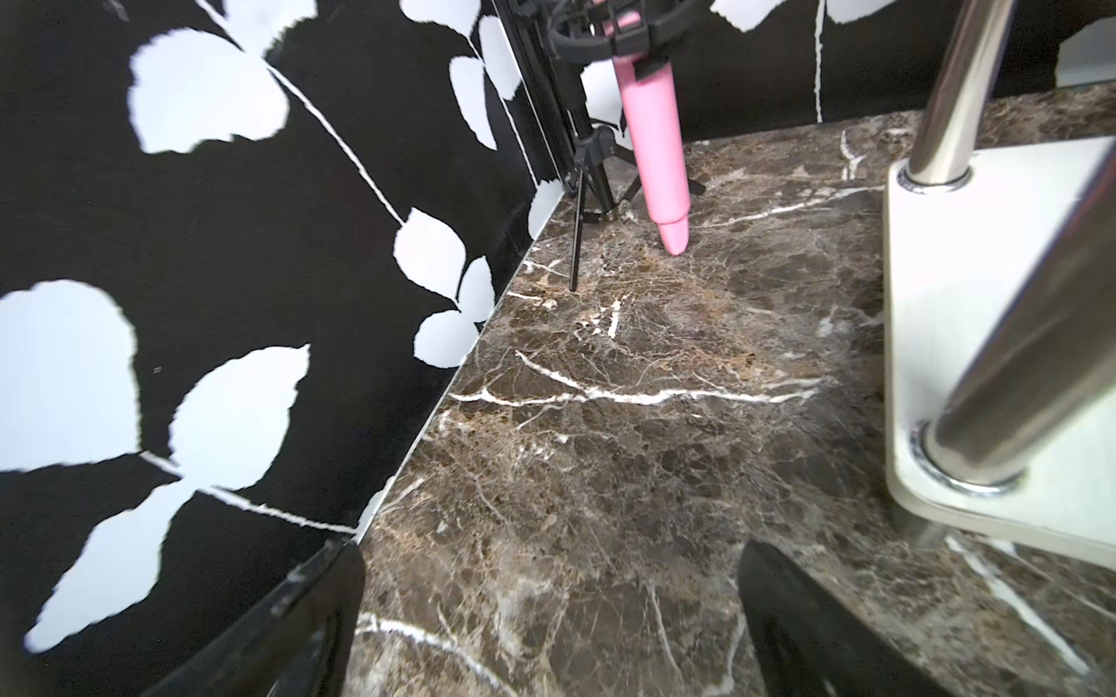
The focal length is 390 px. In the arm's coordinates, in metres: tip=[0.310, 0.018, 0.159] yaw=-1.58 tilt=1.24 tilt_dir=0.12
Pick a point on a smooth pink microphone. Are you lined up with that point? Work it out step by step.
Smooth pink microphone: pixel (655, 132)
Where the gripper would land if lowered straight down: (651, 647)
Error right in the picture ≈ 0.068 m
Error up in the picture ≈ 0.245 m
Picture right, in the arm's axes = (cos(yaw), sin(yaw)) = (cos(-1.58), sin(-1.58)) = (-0.009, -1.000)
Picture up, in the arm's axes = (-sin(yaw), cos(yaw)) = (1.000, -0.009)
Move = error right * picture right + error up * picture up = 0.068 * (-0.009, -1.000) + 0.245 * (1.000, -0.009) = (0.244, -0.070) m
Target = tip + move = (0.310, 0.018) + (0.244, -0.070) = (0.554, -0.052) m
Length of the move = sqrt(0.244^2 + (-0.070)^2) = 0.254 m
Lined up (within 0.02 m)? 0.254 >= 0.02, so no
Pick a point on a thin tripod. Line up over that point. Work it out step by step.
Thin tripod: pixel (595, 175)
Where the gripper would land if lowered straight down: (651, 647)
Error right in the picture ≈ 0.018 m (measured parallel to the ground, though from here the point appears left of the landing spot)
Error up in the picture ≈ 0.333 m
Picture right, in the arm's axes = (cos(yaw), sin(yaw)) = (cos(-1.58), sin(-1.58)) = (-0.009, -1.000)
Picture up, in the arm's axes = (-sin(yaw), cos(yaw)) = (1.000, -0.009)
Move = error right * picture right + error up * picture up = 0.018 * (-0.009, -1.000) + 0.333 * (1.000, -0.009) = (0.333, -0.021) m
Target = tip + move = (0.310, 0.018) + (0.333, -0.021) = (0.643, -0.003) m
Length of the move = sqrt(0.333^2 + (-0.021)^2) = 0.334 m
Lined up already (within 0.02 m)? 0.334 >= 0.02, so no
